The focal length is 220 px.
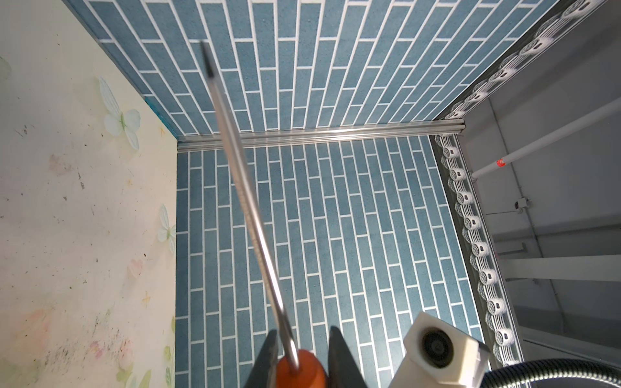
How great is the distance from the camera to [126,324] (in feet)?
1.19

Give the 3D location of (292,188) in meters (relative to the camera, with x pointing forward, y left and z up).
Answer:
(0.683, 0.030, 0.066)

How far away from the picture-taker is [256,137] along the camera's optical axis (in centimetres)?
68.7

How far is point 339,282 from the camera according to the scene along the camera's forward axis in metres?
0.63

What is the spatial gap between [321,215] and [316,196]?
0.06 metres

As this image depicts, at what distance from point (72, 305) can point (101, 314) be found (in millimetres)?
52

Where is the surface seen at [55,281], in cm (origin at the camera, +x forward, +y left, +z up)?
(25.6, 29.1, -7.5)

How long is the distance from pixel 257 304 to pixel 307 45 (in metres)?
0.59

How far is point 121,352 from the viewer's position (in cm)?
34.7

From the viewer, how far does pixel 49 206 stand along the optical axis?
0.26m

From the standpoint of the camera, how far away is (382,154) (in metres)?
0.73

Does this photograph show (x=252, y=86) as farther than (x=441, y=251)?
No

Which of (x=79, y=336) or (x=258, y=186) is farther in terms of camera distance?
(x=258, y=186)

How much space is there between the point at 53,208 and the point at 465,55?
778 mm

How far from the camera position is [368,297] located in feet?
2.06

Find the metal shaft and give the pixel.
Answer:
(248, 215)

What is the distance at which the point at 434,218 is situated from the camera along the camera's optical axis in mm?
691

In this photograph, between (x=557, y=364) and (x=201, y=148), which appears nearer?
(x=557, y=364)
